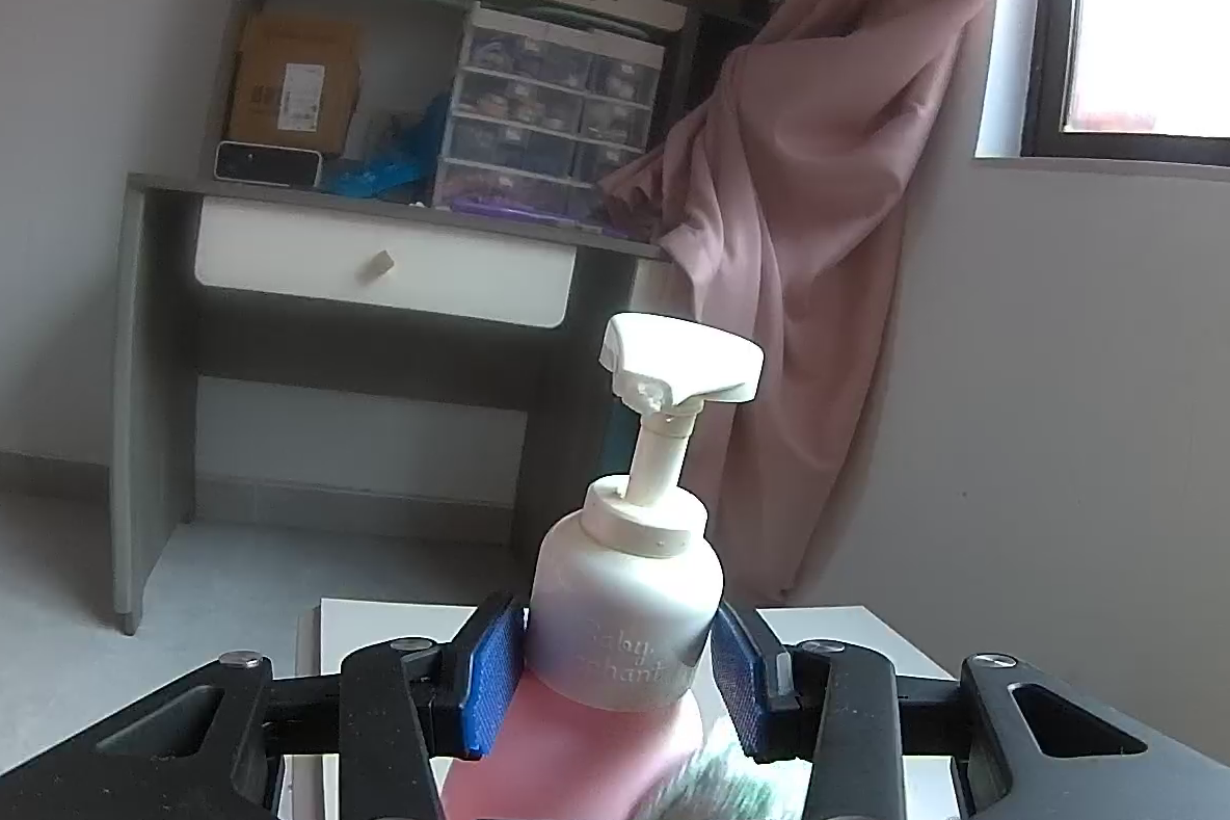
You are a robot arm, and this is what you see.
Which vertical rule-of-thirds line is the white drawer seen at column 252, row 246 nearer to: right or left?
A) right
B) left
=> B
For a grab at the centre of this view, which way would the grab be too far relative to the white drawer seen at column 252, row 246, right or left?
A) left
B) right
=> B
